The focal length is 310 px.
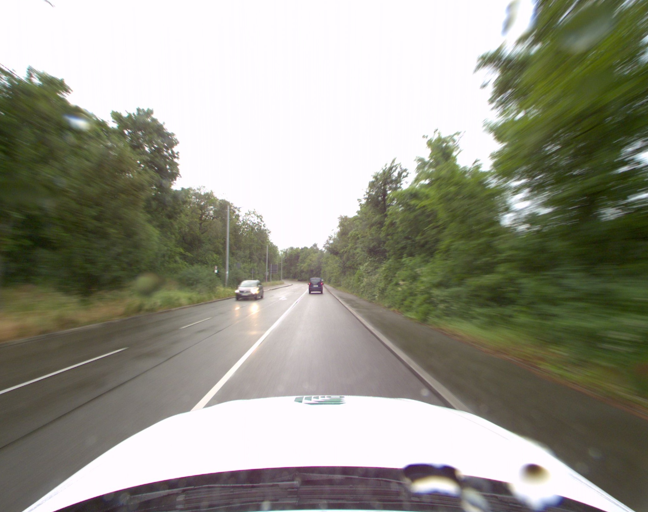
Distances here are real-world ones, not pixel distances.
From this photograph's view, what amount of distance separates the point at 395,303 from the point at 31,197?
14.3 meters

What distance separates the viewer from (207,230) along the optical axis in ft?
173

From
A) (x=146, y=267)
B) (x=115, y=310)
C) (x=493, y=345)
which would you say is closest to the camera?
(x=493, y=345)

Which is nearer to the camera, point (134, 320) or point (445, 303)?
point (445, 303)

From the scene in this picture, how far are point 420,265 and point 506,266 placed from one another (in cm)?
519

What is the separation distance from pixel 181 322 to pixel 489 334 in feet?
32.6

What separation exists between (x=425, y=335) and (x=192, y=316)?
383 inches

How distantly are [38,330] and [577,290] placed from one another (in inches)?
492

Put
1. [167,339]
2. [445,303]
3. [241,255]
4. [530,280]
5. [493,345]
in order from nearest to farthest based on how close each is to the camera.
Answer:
1. [493,345]
2. [530,280]
3. [167,339]
4. [445,303]
5. [241,255]

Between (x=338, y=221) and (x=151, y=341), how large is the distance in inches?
1581

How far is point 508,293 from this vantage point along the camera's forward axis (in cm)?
741

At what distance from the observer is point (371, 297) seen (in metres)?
20.1

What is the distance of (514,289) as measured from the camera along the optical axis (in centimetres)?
827

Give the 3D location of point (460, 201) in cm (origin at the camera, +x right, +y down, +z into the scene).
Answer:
(408, -157, 952)

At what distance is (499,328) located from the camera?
21.1 feet

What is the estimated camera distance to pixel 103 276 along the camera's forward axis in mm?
11542

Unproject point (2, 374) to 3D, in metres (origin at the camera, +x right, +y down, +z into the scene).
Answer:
(-5.17, 1.88, 4.66)

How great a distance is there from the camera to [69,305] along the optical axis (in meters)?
10.2

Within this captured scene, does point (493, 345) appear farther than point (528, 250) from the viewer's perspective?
No

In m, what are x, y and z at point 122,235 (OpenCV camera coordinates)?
(-8.17, -0.82, 12.29)

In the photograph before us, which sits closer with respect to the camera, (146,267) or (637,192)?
(637,192)

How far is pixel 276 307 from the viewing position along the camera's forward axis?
16776 mm

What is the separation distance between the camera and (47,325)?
8.30 meters
